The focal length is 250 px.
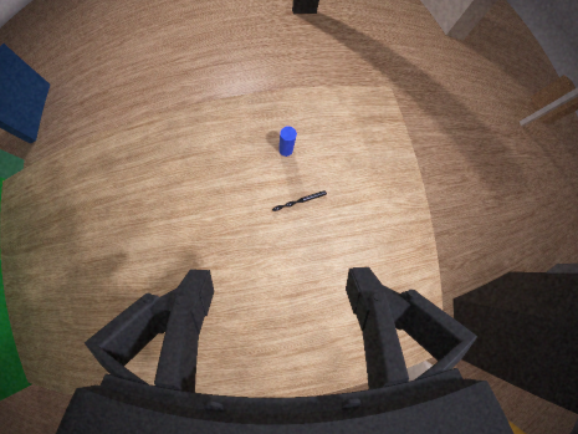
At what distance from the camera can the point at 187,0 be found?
4.090 ft

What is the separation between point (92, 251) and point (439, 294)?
691mm

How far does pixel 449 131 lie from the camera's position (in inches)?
47.99

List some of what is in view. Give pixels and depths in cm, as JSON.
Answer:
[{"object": "cylinder", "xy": [287, 141], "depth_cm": 36.7}]

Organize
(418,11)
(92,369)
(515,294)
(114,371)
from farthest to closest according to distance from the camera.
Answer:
(418,11), (515,294), (92,369), (114,371)

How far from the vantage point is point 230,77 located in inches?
45.49

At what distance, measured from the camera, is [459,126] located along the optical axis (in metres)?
1.234

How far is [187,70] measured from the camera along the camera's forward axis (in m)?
1.148

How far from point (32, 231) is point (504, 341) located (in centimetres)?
164.8

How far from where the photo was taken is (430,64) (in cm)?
129.6

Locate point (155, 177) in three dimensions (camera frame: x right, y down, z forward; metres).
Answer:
(-0.243, -0.075, 0.407)

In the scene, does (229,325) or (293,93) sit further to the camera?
(293,93)

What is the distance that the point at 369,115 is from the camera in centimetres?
45.6

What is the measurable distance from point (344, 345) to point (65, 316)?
22.98 inches

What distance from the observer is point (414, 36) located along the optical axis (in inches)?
52.35

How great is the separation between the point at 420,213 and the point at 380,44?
1.446 metres

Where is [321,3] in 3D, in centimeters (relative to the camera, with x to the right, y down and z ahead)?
(23.9, -152.8, 130.7)

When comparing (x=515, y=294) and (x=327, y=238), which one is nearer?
(x=327, y=238)
